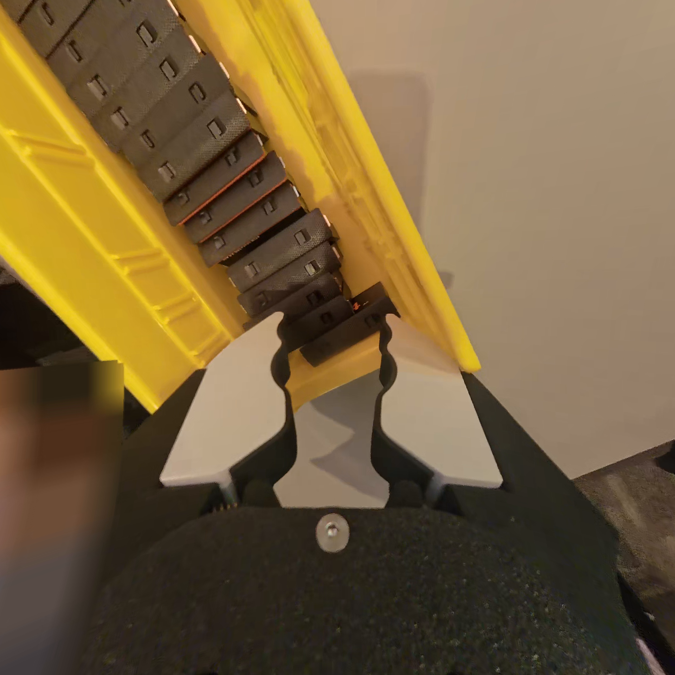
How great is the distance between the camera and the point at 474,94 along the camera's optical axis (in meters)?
0.141

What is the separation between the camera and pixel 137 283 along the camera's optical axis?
11.3 cm

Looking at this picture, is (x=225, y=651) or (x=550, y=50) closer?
(x=225, y=651)

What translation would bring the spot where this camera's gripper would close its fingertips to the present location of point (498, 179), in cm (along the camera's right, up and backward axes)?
(8.9, 7.7, -1.1)

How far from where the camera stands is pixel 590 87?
0.137 meters

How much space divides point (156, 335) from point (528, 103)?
0.672ft

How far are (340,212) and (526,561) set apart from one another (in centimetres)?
16.4

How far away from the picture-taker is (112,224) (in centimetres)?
11.6

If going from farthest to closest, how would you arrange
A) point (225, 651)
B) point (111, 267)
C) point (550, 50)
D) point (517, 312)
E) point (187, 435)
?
point (517, 312)
point (550, 50)
point (111, 267)
point (187, 435)
point (225, 651)

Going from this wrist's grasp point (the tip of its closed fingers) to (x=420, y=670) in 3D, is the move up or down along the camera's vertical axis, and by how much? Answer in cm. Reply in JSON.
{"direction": "down", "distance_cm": 5.2}

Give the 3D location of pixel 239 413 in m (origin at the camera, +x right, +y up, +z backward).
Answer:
(-0.026, -0.020, -0.076)

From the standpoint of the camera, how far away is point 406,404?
0.080 meters

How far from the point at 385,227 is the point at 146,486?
0.088m

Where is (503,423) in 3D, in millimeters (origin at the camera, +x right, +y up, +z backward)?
(44, -23, -75)

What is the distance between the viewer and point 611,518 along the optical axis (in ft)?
3.562

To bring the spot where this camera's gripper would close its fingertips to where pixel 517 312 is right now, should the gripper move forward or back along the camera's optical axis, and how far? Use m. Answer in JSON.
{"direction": "forward", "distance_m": 0.037}

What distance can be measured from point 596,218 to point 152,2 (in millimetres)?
227

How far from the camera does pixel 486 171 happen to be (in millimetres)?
153

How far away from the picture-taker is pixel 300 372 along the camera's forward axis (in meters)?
0.161

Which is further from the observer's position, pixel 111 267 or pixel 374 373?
pixel 374 373

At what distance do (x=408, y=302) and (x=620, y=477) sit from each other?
4.777ft

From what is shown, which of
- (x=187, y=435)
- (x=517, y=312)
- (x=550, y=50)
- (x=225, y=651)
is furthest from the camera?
(x=517, y=312)

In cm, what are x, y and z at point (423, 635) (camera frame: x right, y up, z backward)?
(1.2, -4.1, -3.9)

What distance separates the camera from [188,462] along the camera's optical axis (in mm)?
64

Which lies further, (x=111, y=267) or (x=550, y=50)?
(x=550, y=50)

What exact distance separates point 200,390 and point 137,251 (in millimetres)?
77

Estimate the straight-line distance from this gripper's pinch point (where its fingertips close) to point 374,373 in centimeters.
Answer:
7.7
